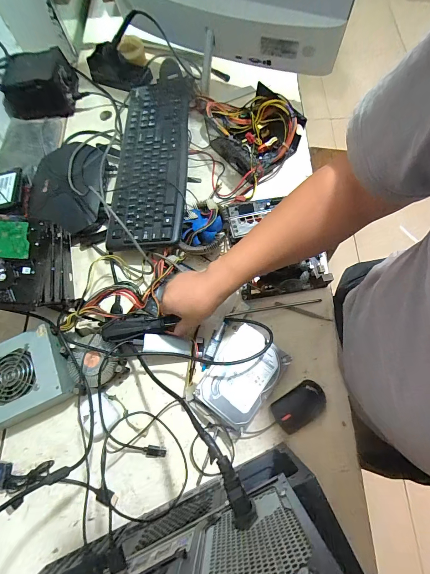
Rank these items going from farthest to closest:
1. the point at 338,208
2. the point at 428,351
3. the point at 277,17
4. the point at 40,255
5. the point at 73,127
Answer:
the point at 73,127 > the point at 277,17 > the point at 40,255 > the point at 338,208 > the point at 428,351

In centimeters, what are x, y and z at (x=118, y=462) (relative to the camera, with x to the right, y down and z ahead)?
(-15.8, 28.8, 46.1)

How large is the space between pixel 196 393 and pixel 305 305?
0.26 m

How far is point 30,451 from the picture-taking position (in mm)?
466

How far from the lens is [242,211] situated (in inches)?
23.44

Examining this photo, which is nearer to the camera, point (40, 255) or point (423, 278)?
point (423, 278)

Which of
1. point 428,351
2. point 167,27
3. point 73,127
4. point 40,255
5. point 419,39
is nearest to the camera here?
point 428,351

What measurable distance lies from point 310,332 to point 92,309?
1.285 feet

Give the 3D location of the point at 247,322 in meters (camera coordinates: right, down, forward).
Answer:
(0.058, 0.063, 0.492)

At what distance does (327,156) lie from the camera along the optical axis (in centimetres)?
110.6

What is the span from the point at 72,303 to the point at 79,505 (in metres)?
0.33

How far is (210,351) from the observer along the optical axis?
0.50 metres

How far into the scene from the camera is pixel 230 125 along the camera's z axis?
0.65 m

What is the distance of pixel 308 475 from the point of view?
302mm

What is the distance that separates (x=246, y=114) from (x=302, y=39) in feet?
0.52

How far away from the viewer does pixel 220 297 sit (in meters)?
0.40

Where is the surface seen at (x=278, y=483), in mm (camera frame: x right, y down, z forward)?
(64, 197, 282)

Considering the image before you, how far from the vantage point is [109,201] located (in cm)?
58.4

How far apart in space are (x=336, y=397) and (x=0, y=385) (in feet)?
1.79

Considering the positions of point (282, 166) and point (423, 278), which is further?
point (282, 166)

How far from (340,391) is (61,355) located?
47.9cm

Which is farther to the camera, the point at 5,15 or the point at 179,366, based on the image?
the point at 5,15

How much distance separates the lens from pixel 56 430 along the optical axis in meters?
0.48
